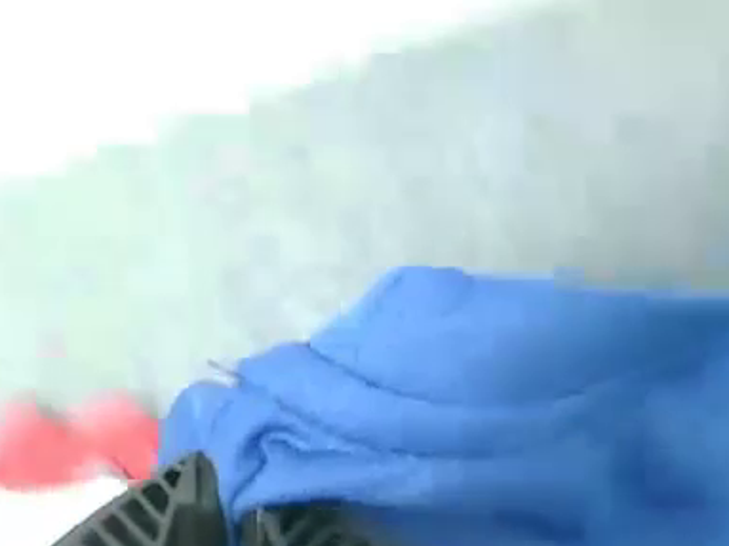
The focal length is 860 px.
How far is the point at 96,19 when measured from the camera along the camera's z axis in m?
0.425

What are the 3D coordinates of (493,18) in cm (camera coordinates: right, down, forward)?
(6.6, -13.1, 46.2)

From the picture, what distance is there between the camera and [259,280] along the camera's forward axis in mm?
420

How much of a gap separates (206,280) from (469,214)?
0.434 feet

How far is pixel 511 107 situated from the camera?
43.8 cm

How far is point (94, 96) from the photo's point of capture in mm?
465

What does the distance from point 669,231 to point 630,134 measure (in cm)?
5.3

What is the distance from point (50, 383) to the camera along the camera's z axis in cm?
41.5

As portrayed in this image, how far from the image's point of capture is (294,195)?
0.438 m

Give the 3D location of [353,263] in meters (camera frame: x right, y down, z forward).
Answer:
(-0.006, -0.005, 0.415)

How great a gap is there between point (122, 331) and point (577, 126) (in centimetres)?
24.2

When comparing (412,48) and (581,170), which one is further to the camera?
(412,48)

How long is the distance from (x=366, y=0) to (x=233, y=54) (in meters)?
0.075

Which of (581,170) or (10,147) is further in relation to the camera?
(10,147)

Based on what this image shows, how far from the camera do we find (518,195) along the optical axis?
16.38 inches

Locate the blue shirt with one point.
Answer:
(549, 480)

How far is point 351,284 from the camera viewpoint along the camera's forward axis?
0.410 meters

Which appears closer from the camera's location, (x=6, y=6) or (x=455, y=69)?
(x=6, y=6)
